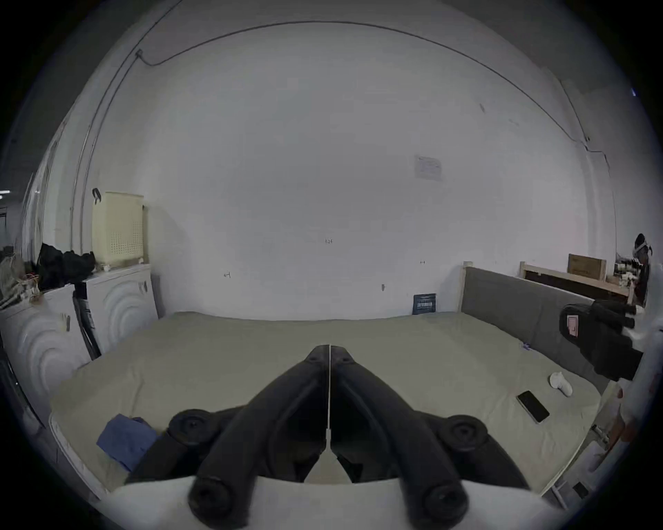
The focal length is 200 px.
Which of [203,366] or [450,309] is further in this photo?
[450,309]

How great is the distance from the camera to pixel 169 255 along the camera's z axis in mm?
1075

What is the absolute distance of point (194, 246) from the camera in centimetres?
108.3

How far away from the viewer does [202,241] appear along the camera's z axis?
108.2 centimetres

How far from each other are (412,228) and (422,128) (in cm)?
72.8

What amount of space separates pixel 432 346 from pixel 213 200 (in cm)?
146.2

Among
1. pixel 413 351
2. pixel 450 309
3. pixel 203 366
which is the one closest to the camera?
pixel 203 366

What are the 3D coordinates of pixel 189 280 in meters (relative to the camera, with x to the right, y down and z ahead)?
(-0.971, 0.100, 1.106)

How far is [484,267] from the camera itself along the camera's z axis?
3.971ft

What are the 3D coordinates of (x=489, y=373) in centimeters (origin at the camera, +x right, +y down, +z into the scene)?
(58.2, 39.8, 49.9)

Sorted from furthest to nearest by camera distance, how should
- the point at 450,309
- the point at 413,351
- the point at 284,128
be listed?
the point at 450,309
the point at 284,128
the point at 413,351

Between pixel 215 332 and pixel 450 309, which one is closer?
pixel 215 332

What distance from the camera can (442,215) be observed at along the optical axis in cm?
114.2

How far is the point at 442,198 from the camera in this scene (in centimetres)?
112.6

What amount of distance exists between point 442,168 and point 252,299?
1.525m

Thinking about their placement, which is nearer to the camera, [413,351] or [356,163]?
[413,351]

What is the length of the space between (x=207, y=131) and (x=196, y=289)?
1116mm

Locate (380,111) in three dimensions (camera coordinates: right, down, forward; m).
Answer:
(0.325, -1.033, 1.019)

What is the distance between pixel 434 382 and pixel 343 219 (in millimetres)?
929

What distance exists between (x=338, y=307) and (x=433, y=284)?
65.2cm

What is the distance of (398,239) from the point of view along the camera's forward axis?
1.146 meters

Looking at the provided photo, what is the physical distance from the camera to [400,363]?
670 millimetres

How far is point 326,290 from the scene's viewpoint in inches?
45.65
